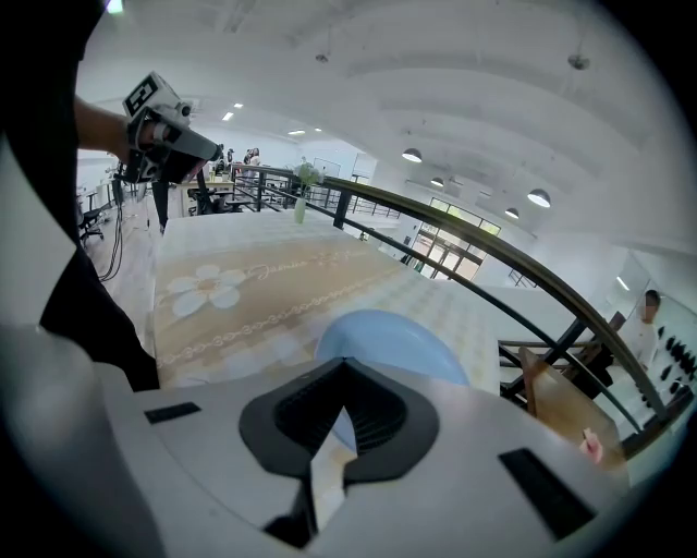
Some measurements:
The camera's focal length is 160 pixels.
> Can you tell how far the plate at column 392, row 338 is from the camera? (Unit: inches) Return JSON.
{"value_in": 11.2}
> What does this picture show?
It shows a wide-angle view from a gripper facing a cloth-covered table with a blue dish on it, in a large bright room with a railing.
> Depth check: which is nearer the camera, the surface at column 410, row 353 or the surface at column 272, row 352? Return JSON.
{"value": "surface at column 272, row 352"}
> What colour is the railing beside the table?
Dark, black or brownish
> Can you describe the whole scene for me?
A table with a patterned beige and white tablecloth stands next to a railing in a bright, white-walled indoor space, with a round blue dish and a vase of flowers on it. A gripper with dark jaws fills the foreground, and someone at the left holds another device over the table. Other people, hanging lamps and large windows can be seen further away.
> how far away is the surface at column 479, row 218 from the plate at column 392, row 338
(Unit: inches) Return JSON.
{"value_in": 249.2}
